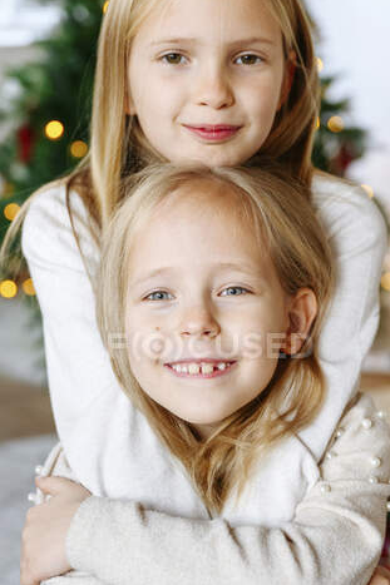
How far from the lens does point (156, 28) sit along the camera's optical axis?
1049 mm

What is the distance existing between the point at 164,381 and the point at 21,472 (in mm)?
1680

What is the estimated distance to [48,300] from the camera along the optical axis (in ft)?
3.64

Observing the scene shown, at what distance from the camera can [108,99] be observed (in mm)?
1165

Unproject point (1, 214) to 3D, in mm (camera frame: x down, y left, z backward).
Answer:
(-199, 495, -2320)

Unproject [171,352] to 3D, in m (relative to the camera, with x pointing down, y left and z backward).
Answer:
(0.07, 0.03, -0.99)

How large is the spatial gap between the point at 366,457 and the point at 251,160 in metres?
0.39

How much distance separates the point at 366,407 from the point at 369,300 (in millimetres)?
134

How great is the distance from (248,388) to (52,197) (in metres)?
0.36

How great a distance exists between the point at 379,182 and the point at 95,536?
2.90 meters

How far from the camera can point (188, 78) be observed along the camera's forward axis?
1.05 m

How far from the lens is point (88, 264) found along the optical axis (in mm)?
1090

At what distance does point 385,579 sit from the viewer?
1034 millimetres

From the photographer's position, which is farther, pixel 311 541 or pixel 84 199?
pixel 84 199

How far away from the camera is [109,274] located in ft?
3.43

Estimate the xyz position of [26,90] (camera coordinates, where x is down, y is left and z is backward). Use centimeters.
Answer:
(-51, 42, -227)

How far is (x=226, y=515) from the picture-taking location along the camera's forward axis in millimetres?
1062

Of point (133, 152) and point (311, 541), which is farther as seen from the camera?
point (133, 152)

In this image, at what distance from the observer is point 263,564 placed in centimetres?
93

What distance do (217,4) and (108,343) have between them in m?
0.41
